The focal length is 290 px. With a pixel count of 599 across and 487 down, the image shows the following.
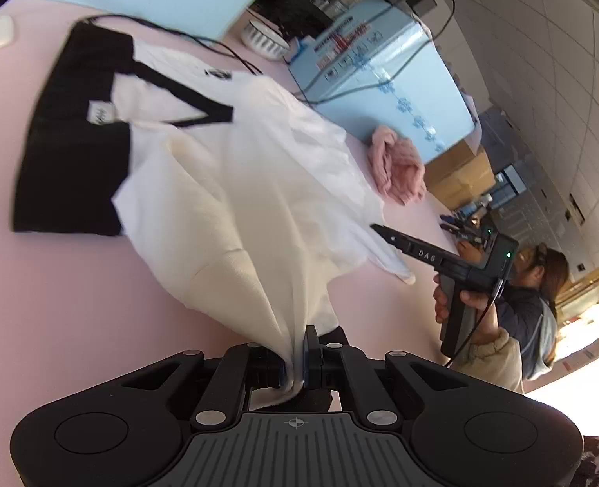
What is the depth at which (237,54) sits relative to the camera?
1.434ft

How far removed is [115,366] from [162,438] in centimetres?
9.4

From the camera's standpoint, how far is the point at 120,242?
152 millimetres

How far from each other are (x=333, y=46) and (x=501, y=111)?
620.3 centimetres

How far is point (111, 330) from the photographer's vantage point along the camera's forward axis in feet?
0.41

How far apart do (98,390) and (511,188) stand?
6.64 metres

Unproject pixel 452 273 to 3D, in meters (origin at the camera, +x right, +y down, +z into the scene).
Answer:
(0.181, 0.033, 0.310)

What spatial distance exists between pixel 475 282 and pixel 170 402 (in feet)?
1.12

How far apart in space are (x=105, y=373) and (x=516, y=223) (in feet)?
21.76

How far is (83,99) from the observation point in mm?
163

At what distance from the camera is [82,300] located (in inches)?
4.69

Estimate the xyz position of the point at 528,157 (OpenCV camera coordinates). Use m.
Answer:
(4.466, -1.771, 4.252)

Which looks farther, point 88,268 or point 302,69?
point 302,69

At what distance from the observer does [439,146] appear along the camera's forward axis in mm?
749

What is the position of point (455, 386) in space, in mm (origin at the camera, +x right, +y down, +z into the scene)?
(47, 42, 71)

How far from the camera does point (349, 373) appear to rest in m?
0.08

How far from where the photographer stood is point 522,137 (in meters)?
4.28

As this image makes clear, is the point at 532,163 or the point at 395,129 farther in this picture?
the point at 532,163

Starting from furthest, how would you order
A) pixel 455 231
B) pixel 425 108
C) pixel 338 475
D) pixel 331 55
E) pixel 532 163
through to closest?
pixel 532 163
pixel 455 231
pixel 425 108
pixel 331 55
pixel 338 475

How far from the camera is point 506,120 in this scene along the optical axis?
4509 millimetres

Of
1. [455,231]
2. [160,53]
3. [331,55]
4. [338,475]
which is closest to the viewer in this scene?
[338,475]

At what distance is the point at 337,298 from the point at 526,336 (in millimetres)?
800

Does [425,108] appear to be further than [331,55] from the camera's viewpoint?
Yes
